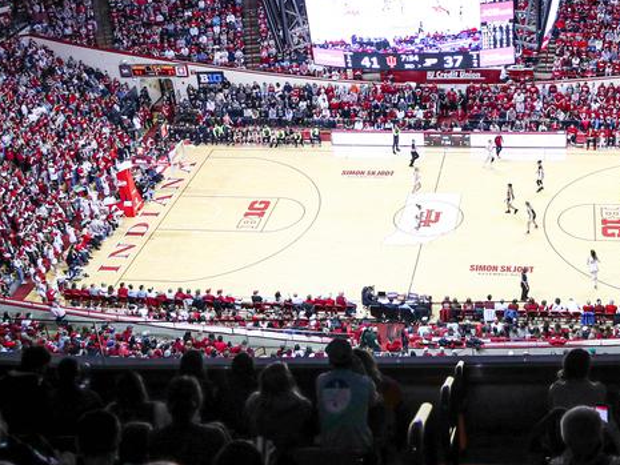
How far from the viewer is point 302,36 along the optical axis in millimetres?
34923

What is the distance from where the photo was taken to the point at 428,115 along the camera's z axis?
110 ft

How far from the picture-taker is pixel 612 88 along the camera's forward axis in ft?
105

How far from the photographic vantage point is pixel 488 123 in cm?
3257

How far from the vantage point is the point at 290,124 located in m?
34.5

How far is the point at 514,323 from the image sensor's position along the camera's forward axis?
2105 cm

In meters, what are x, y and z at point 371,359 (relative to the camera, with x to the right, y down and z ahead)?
(0.48, 0.98, 7.39)

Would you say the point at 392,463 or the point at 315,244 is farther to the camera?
the point at 315,244

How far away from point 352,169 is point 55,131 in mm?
9806

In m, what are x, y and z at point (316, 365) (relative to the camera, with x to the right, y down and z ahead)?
(0.07, 1.15, 8.31)

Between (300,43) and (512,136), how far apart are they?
28.4ft

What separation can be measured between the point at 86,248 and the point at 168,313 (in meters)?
5.65

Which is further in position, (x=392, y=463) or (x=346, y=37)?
(x=346, y=37)

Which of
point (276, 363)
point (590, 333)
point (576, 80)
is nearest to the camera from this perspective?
point (276, 363)

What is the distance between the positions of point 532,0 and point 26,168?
17893mm

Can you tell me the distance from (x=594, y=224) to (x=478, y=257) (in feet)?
12.5

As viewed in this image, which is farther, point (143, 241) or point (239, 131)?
point (239, 131)

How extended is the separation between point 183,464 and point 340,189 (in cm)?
2590

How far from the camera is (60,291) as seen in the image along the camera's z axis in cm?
2543

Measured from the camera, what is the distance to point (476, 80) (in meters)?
33.9

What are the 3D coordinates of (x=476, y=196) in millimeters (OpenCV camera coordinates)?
(5233, -1128, 29300)

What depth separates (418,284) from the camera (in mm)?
25048

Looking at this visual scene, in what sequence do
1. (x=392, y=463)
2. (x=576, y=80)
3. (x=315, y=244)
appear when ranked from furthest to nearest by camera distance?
(x=576, y=80) > (x=315, y=244) > (x=392, y=463)
